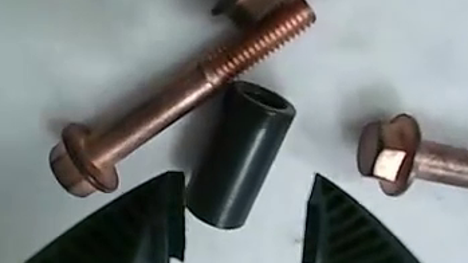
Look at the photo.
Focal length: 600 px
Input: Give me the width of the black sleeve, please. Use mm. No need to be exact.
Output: Approximately 16mm.
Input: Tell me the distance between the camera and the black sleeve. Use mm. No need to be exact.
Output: Roughly 142mm from the viewpoint.
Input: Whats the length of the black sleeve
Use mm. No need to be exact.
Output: It comes to about 36mm.
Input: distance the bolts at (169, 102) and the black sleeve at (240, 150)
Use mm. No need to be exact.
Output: approx 20mm
